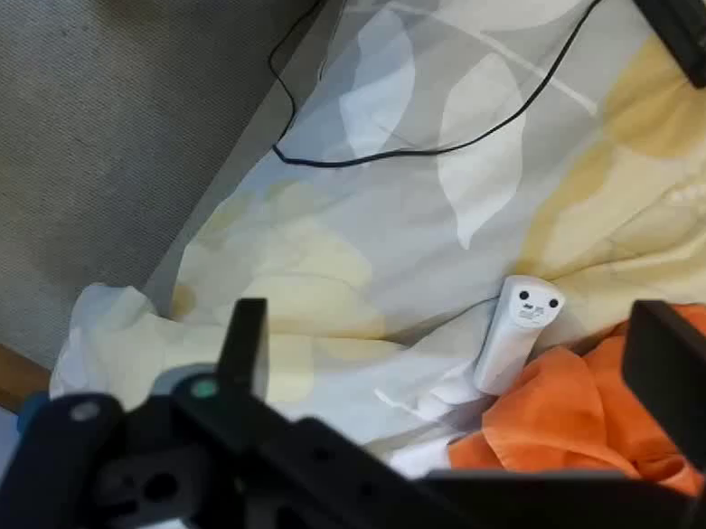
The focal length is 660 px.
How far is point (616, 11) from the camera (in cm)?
64.3
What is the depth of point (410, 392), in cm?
68.8
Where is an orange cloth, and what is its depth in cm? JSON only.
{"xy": [569, 420], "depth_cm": 64.4}
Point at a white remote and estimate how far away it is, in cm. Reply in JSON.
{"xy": [532, 300], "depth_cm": 66.8}
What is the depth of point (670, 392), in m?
0.138
